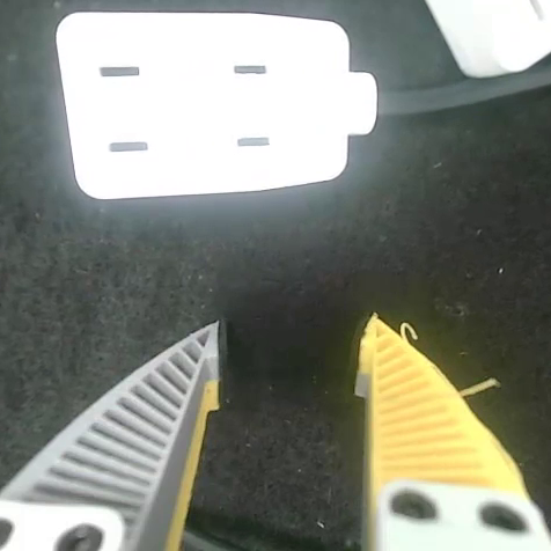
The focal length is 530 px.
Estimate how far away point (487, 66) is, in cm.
10.0
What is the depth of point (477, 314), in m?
0.125
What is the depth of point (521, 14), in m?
0.089
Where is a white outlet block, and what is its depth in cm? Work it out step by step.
Pixel: (208, 102)
Edges: (65, 105), (376, 105)
Apparent size = 376 − 65 = 311 px
Physical size ≈ 5.5 cm
Depth = focal length × physical size / apparent size = 530 × 5.5 / 311 = 9.4 cm
